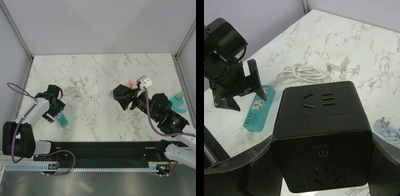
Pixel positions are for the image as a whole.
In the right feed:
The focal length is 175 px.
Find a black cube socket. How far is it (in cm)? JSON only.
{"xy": [321, 134], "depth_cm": 9.6}
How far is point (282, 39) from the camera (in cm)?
77.4
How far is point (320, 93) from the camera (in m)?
0.130
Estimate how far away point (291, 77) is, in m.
0.626
